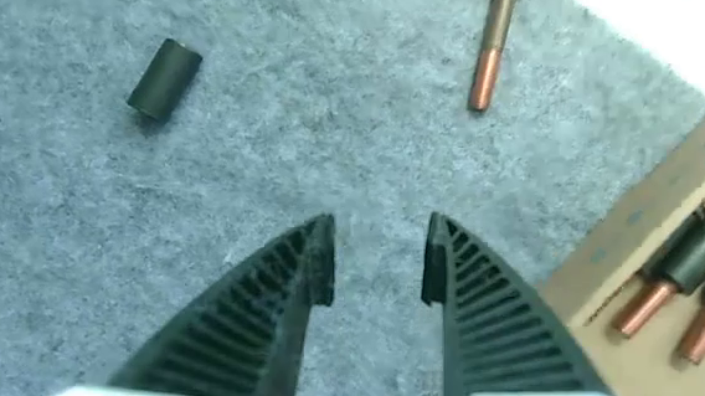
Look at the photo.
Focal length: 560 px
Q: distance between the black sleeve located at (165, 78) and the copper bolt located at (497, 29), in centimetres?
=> 14.7 centimetres
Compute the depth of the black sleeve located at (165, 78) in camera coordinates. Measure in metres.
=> 0.238 metres
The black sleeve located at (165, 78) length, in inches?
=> 1.3 inches
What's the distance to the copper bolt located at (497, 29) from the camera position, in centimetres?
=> 25.4 centimetres
